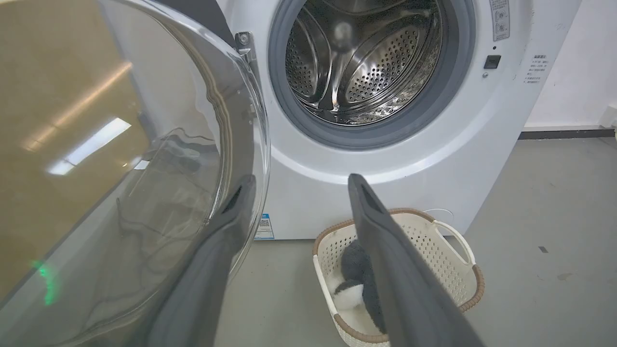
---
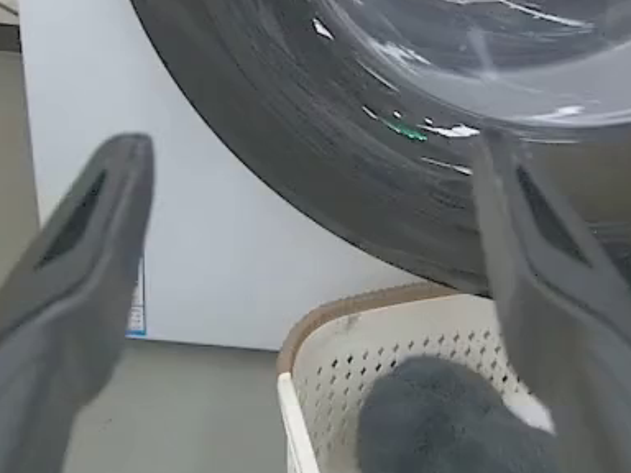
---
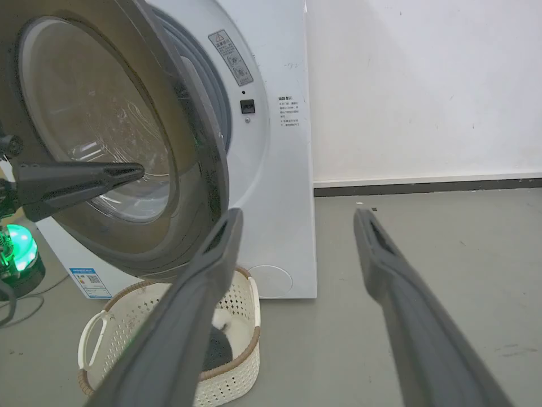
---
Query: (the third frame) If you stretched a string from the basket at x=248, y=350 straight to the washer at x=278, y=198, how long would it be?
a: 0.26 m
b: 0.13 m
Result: a
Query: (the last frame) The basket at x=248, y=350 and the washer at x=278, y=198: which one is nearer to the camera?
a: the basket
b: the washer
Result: a
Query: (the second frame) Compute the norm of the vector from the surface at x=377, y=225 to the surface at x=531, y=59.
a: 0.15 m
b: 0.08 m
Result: a
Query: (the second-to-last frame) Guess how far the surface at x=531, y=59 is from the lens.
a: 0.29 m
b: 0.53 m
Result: b
